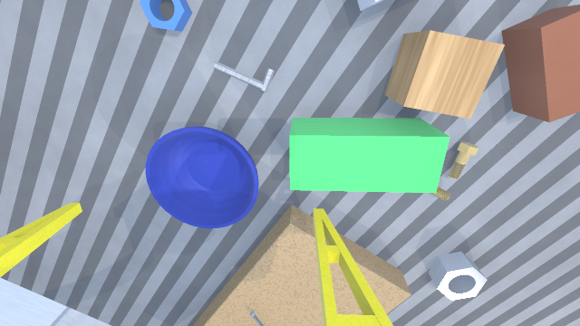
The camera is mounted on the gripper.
Estimate the distance between the fingertips and the hex key.

I'd put it at 0.121 m.

Am I supposed to move up or down in my camera frame to point at the nut located at x=158, y=17?

Camera frame says up.

In the approach direction, what's the distance between the fingertips and the box located at x=294, y=281?

Looks like 0.088 m.

By how much, and which way, is the box located at x=294, y=281 off to the side of the gripper?

0.040 m right, approximately.

How much does the wrist need to advance for the fingertips to be even with the block located at x=366, y=155?

About 0.070 m, forward only.

By how much should the gripper move forward to bring its tips level with the bowl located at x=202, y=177?

Something like 0.116 m.

Please estimate the fingertips' distance from the bolt located at x=256, y=318.

Close to 0.204 m.

Teleop here — fingers closer to the block located at x=441, y=72 or the bolt located at x=462, y=158?

It's the block.

